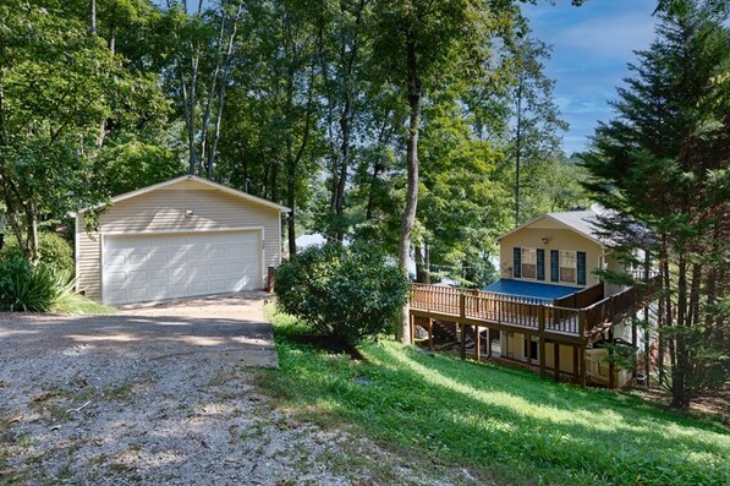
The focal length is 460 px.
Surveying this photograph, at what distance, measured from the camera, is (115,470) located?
313 cm

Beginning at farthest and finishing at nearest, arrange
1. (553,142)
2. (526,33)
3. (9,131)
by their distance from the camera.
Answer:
(553,142), (526,33), (9,131)

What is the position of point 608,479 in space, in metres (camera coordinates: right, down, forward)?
(2.00, 1.94, 3.80)

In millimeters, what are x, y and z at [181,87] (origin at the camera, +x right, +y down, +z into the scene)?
(-8073, -6832, 20333)

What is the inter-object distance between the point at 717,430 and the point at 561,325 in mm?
4260

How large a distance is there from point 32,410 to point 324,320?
12.4ft

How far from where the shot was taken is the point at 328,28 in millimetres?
18009

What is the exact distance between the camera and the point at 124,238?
40.5 feet

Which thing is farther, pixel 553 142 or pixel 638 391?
pixel 553 142

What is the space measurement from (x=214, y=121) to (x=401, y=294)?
60.4ft

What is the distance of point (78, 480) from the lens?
301 cm

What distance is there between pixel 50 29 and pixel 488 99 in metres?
16.0

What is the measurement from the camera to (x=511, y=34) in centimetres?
1108

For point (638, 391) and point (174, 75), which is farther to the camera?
point (174, 75)

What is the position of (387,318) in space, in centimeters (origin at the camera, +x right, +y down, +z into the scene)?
(34, 117, 717)

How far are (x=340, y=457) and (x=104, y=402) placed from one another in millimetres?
2402

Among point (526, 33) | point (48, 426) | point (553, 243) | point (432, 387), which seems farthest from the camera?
point (553, 243)

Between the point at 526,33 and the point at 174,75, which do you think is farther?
the point at 174,75

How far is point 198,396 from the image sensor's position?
448cm

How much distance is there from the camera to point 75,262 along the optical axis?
11831 millimetres

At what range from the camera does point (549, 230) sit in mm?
17330

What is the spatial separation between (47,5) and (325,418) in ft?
43.9

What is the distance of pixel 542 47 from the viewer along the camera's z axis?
23.5m
